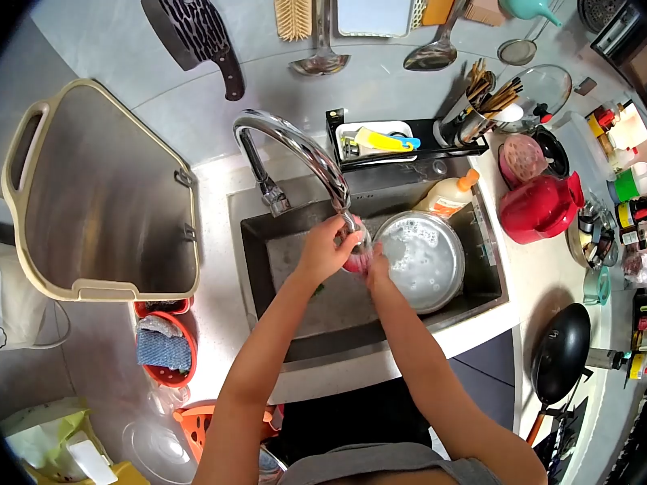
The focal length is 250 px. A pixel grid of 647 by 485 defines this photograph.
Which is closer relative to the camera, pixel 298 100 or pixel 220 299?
pixel 298 100

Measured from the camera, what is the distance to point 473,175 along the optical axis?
50.7cm

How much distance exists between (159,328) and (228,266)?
0.23 meters

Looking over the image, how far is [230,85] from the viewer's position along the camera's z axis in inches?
12.76

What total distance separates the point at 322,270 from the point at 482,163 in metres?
0.60

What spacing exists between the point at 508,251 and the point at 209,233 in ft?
2.61

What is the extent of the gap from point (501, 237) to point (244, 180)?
71.6cm

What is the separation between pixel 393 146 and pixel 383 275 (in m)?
0.28

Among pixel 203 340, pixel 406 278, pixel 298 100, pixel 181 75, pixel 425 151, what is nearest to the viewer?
pixel 181 75

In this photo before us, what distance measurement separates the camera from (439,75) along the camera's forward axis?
39.3 cm

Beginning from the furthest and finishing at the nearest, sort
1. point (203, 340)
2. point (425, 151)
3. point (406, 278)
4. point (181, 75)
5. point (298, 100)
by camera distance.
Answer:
point (406, 278) > point (425, 151) > point (203, 340) > point (298, 100) > point (181, 75)

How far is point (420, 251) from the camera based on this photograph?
0.69 meters

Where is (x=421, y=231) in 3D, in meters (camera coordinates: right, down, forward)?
(0.290, -0.034, 0.702)

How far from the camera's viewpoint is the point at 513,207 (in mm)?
528

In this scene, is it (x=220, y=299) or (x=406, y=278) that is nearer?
(x=220, y=299)

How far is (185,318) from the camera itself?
52.4cm

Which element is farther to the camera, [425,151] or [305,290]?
[425,151]

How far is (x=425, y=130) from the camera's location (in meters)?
0.57

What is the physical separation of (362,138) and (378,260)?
10.64 inches

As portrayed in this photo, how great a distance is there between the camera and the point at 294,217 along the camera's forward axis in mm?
679

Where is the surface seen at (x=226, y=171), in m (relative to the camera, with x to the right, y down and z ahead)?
(-0.252, -0.184, 0.592)

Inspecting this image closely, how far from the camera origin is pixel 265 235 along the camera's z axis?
720mm

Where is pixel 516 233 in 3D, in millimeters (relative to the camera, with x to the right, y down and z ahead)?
(521, -25, 525)
